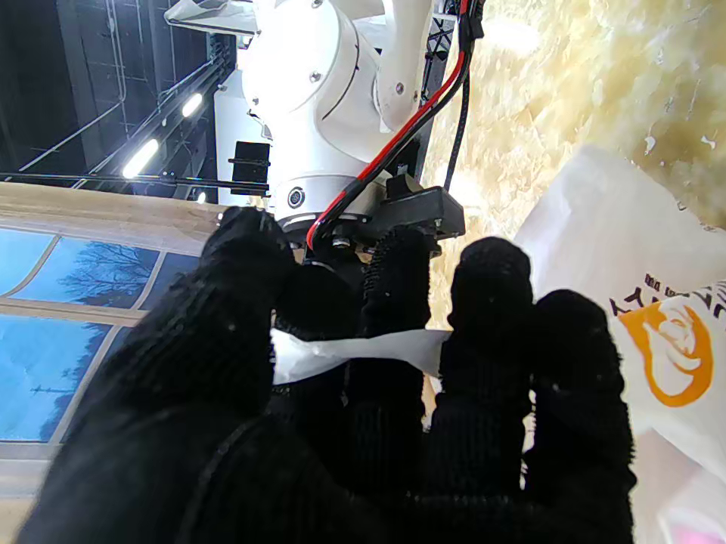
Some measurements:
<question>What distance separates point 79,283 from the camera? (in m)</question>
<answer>approximately 0.78m</answer>
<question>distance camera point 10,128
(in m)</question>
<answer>approximately 3.33m</answer>
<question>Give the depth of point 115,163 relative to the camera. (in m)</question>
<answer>approximately 4.42m</answer>
